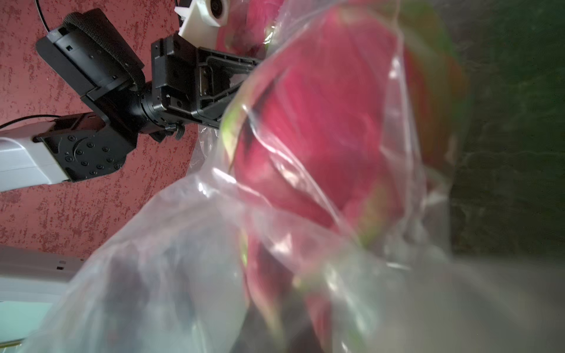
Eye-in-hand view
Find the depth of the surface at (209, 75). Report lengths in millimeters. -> It's 208 mm away.
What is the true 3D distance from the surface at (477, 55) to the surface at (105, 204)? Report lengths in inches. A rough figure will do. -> They're about 32 in apart.
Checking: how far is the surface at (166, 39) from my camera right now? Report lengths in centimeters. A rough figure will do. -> Roughly 19 cm.
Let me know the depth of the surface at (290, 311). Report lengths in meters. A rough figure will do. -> Roughly 0.09 m.
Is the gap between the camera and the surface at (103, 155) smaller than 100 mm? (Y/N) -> N.
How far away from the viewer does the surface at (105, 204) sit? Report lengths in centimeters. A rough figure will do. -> About 60 cm.
